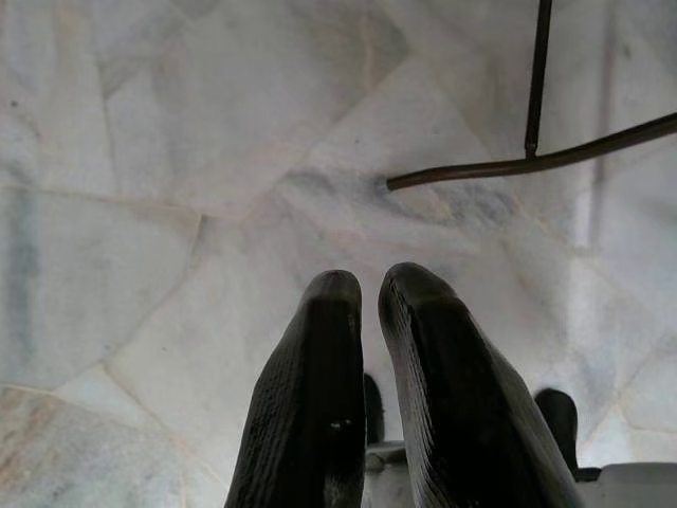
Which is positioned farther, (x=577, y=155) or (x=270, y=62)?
(x=270, y=62)

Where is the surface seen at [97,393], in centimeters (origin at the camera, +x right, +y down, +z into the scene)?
(-35.9, 21.0, 64.1)

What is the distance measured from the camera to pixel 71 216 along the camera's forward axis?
0.695m

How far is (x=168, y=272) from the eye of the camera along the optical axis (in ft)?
2.220

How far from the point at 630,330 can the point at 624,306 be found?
3.8 centimetres

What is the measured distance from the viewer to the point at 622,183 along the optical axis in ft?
2.351

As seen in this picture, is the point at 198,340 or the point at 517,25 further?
the point at 517,25

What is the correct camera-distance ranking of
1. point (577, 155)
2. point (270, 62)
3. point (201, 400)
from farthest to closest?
point (270, 62) → point (201, 400) → point (577, 155)

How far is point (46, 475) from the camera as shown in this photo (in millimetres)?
620

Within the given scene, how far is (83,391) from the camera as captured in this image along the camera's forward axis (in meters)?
0.642

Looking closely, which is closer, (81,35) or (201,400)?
(201,400)

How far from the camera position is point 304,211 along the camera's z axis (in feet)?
2.286

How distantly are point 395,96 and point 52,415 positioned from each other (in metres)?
0.740

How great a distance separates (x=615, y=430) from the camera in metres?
0.643

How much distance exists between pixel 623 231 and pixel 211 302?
67.4 centimetres

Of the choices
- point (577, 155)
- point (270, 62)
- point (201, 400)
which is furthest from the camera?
point (270, 62)

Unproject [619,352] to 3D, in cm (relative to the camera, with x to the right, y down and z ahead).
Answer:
(43.6, 15.7, 66.5)

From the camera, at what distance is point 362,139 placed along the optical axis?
0.726 m

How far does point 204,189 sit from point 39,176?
0.914 ft

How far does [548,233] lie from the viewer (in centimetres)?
69.5

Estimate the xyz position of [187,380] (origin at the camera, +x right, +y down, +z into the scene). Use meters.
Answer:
(-0.227, 0.192, 0.646)

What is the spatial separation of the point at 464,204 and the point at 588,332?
0.278m

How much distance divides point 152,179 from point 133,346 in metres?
0.269
